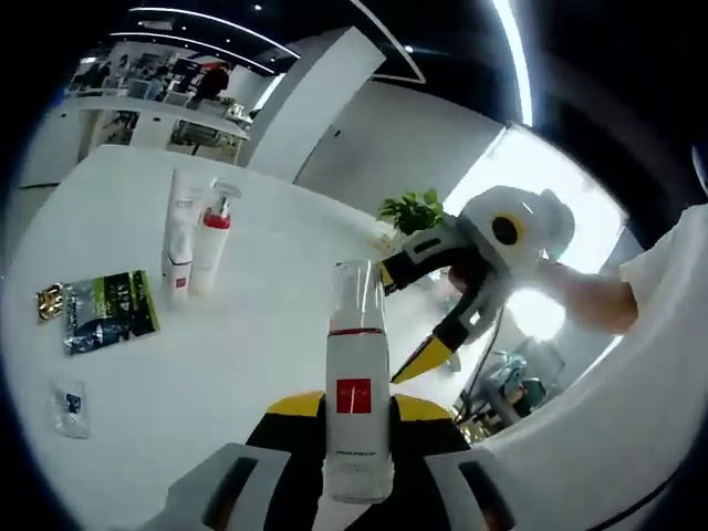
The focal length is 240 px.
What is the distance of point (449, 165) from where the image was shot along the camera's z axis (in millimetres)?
2263

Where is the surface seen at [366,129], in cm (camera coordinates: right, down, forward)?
(7.5, -225.4, 277.6)

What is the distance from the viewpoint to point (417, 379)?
1.529ft

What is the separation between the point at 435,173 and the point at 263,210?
2324mm

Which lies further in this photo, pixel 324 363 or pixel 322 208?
pixel 322 208

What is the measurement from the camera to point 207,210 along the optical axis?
0.775 ft

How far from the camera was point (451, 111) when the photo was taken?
2.160m

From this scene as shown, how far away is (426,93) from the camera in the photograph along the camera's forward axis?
7.540 feet

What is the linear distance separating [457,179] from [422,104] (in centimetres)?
129.9

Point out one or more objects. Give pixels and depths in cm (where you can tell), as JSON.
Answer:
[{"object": "table", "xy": [243, 354], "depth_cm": 28.0}, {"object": "white bottle", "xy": [356, 409], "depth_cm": 9.0}, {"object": "green packet", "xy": [108, 312]}, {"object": "tube", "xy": [185, 199], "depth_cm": 19.9}]

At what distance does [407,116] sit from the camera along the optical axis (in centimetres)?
246.7

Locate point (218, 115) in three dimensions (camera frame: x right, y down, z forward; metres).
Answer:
(-1.961, -2.372, 2.085)

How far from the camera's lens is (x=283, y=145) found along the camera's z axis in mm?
2266

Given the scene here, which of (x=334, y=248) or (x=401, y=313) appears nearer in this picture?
(x=401, y=313)

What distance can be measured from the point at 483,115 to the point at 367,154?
1652 millimetres

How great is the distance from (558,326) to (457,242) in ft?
7.518

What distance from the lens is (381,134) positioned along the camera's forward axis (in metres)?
2.673

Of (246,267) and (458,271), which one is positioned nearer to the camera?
(458,271)
